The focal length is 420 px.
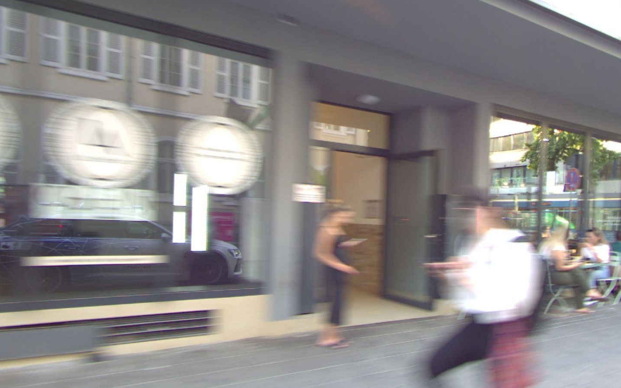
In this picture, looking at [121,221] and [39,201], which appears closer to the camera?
[39,201]

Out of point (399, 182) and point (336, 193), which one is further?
point (399, 182)

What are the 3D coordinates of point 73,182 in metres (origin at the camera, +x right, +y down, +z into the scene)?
(-2.15, -0.10, 3.87)

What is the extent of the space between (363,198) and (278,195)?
11.2 ft

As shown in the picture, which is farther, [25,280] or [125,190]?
[125,190]

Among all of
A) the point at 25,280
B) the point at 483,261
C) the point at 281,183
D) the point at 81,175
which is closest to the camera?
the point at 483,261

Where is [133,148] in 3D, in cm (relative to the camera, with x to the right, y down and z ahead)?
(-169, -42, 409)

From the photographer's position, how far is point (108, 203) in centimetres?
405

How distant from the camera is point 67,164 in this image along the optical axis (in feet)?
12.6

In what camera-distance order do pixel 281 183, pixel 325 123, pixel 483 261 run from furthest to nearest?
pixel 325 123 → pixel 281 183 → pixel 483 261

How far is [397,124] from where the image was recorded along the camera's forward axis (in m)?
7.25

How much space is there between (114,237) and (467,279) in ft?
30.7

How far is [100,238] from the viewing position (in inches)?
383

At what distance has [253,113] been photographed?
5243 millimetres

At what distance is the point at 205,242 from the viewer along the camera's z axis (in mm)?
7289

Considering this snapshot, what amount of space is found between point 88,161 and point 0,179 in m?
0.69

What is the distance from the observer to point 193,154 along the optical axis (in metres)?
4.43

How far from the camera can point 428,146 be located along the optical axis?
682cm

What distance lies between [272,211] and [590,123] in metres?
6.86

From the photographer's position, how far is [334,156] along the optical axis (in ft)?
29.1

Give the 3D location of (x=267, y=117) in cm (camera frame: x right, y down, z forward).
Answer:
(-48, -81, 480)

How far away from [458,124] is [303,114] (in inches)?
106

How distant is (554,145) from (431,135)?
2893 centimetres
